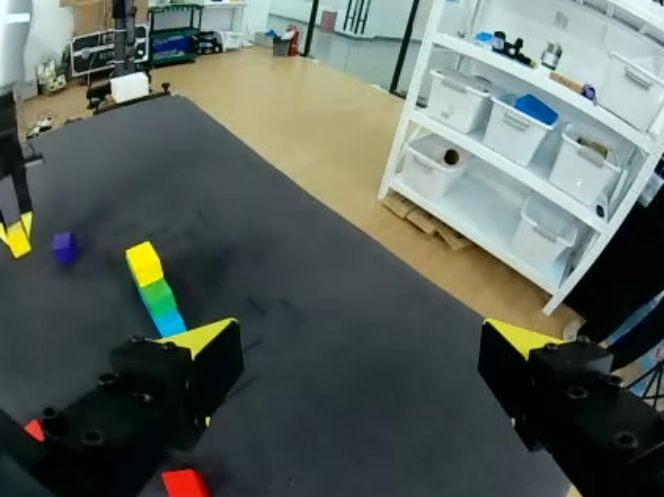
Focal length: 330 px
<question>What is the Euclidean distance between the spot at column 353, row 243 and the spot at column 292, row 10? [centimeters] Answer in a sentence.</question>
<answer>The direct distance between the spot at column 353, row 243 and the spot at column 292, row 10 works out to 444 cm.</answer>
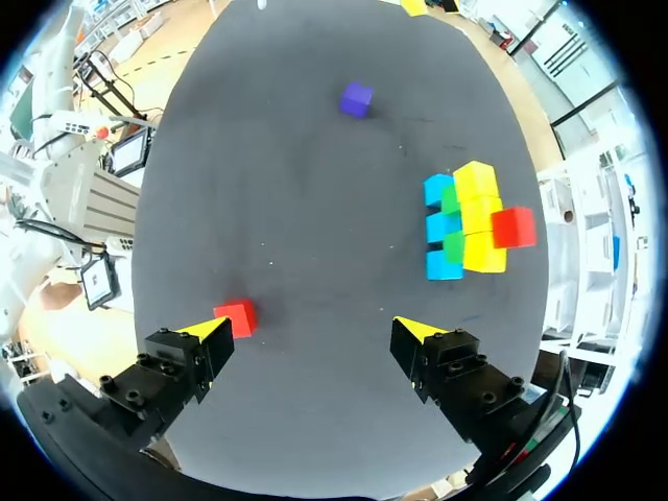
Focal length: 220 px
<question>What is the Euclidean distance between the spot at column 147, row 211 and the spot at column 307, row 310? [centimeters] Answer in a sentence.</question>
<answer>The direct distance between the spot at column 147, row 211 and the spot at column 307, row 310 works out to 22 cm.</answer>
